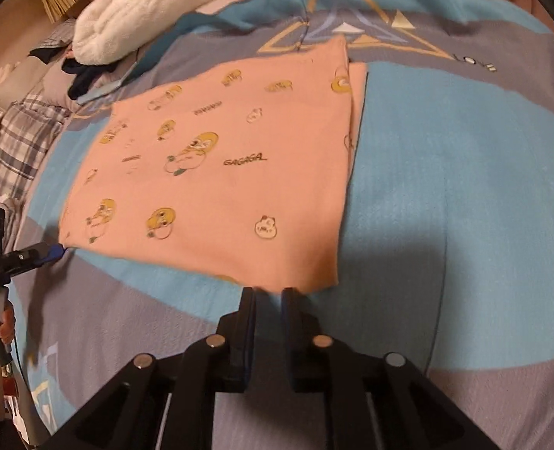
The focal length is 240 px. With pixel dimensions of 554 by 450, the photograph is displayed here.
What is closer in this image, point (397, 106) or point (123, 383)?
point (123, 383)

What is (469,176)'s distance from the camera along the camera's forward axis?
0.111 meters

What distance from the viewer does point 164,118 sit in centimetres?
22.8

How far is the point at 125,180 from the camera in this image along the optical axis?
0.201 metres

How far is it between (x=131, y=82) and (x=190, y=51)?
22.0 centimetres

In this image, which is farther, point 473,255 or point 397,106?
point 397,106

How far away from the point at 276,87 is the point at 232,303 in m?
0.174

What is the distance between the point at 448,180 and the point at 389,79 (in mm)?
114

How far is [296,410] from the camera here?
0.295ft

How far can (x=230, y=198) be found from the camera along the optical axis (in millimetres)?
150

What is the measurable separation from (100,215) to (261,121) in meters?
0.186

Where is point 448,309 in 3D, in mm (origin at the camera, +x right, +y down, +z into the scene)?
(85, 40, 89)

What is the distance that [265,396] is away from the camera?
0.097 m

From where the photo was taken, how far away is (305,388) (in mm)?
64

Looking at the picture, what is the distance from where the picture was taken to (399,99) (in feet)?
0.501

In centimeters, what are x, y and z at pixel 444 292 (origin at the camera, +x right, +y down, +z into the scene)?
(8.4, 3.2, 9.3)

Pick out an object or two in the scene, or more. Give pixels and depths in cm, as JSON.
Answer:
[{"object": "bed", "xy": [442, 214], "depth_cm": 10.9}, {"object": "peach garment", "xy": [222, 164], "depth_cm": 16.3}]

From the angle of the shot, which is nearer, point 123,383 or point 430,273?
point 123,383
